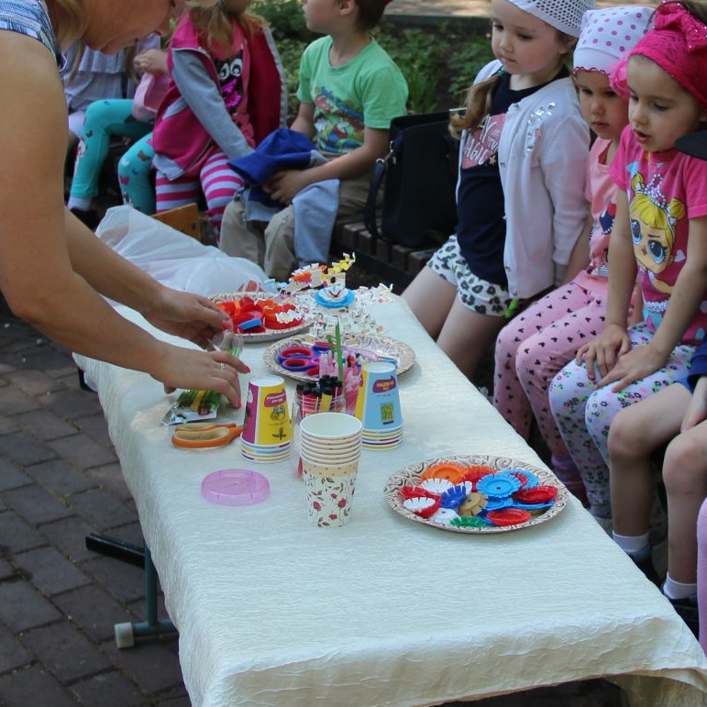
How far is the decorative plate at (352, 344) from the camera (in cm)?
314.8
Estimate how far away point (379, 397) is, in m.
2.71
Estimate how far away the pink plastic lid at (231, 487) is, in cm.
250.0
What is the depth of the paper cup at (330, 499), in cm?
238.7
